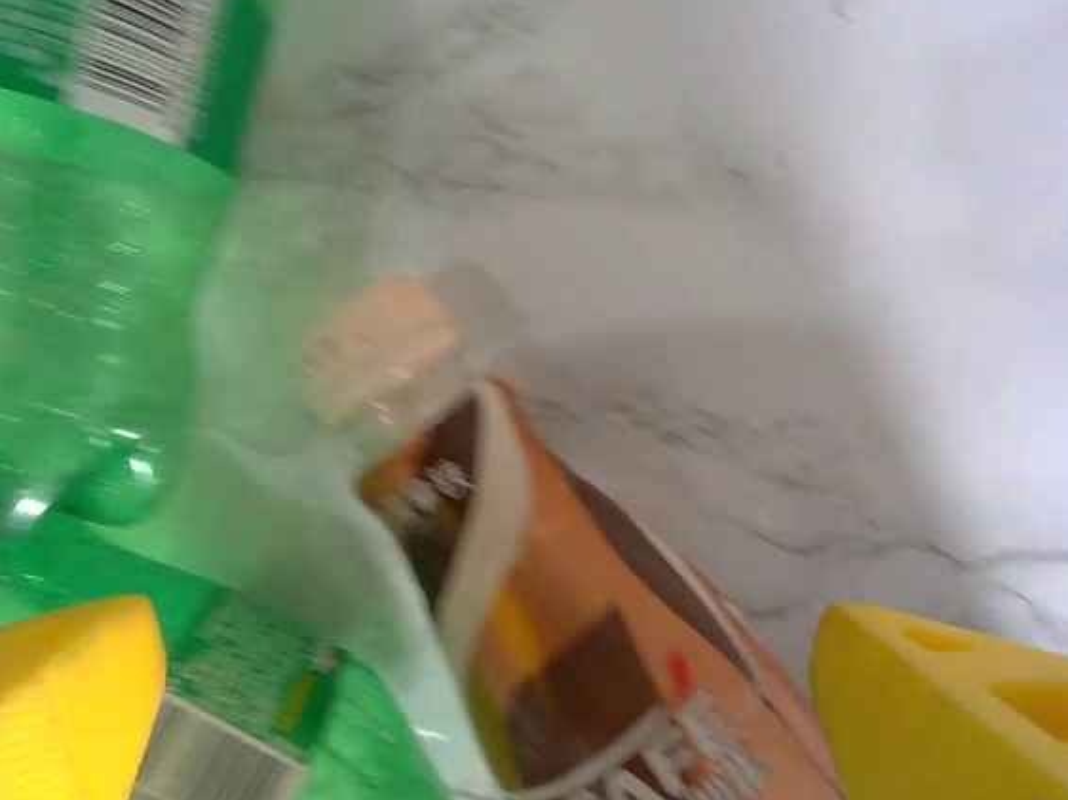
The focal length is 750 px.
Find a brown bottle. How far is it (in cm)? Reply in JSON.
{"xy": [618, 685], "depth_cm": 12.4}
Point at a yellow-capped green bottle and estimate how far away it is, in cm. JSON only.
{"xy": [73, 38], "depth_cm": 11.0}
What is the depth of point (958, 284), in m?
0.168
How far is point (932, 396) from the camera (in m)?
0.170
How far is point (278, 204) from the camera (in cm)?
16.7
